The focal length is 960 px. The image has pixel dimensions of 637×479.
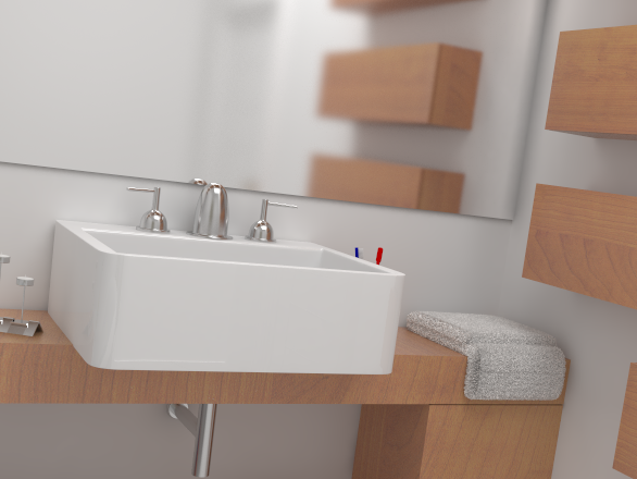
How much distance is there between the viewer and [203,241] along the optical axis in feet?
7.53

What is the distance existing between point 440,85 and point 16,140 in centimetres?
111

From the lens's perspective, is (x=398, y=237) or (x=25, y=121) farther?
(x=398, y=237)

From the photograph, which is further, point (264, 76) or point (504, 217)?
point (504, 217)

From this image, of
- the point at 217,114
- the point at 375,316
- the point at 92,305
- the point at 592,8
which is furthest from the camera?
the point at 592,8

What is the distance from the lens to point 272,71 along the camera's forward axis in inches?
96.2

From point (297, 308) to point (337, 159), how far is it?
2.26 feet

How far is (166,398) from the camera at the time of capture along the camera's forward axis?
2.07 metres

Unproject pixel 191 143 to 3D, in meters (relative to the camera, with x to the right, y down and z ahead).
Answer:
(-0.31, -0.23, 2.39)

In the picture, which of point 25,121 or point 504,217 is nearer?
point 25,121

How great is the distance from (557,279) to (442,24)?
30.4 inches

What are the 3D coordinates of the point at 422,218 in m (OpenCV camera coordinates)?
(0.29, -0.06, 2.68)

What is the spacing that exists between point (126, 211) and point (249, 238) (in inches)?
11.8

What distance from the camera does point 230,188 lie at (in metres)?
2.45

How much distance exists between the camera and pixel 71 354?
1.98 metres

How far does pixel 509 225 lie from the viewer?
2805mm

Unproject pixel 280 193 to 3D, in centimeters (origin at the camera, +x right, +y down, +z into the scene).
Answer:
(-9, -12, 250)

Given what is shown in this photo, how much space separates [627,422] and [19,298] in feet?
4.64

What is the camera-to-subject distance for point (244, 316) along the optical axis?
75.5 inches

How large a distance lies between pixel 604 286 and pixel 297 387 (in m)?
0.74

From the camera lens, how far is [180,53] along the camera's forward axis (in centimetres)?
235

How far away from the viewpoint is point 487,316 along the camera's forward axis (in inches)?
107

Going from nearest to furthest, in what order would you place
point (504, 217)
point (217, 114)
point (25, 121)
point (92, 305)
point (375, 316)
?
point (92, 305)
point (375, 316)
point (25, 121)
point (217, 114)
point (504, 217)
